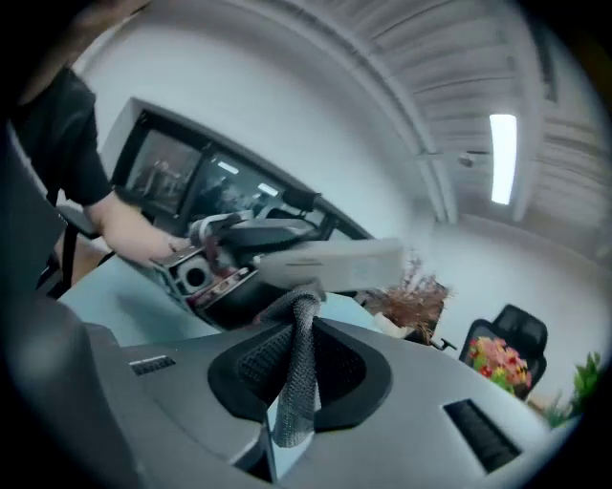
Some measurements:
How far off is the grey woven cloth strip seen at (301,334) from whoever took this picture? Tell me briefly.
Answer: Estimated at 0.09 meters.
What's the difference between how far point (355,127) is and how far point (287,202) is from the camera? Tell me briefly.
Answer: Looks like 0.35 meters.
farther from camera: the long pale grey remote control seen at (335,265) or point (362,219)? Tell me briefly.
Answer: That would be point (362,219).
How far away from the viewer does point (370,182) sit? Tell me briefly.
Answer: About 1.94 meters from the camera.
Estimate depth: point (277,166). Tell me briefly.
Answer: Approximately 1.40 meters.
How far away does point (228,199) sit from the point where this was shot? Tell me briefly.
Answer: 1.57 meters, roughly.
